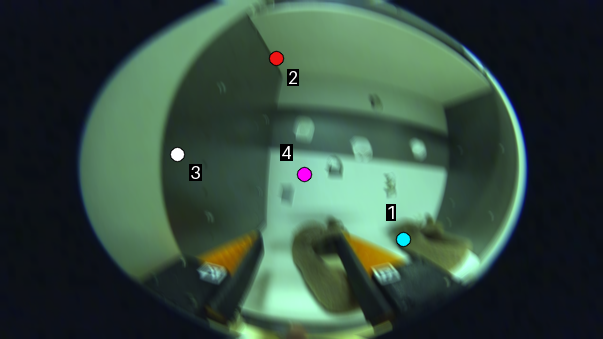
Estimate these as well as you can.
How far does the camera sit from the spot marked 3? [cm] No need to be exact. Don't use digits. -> Nine centimetres.
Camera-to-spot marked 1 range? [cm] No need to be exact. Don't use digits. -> Twenty-two centimetres.
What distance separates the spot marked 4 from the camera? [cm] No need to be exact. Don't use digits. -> Thirty-two centimetres.
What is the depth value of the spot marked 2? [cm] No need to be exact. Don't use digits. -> Twenty-three centimetres.
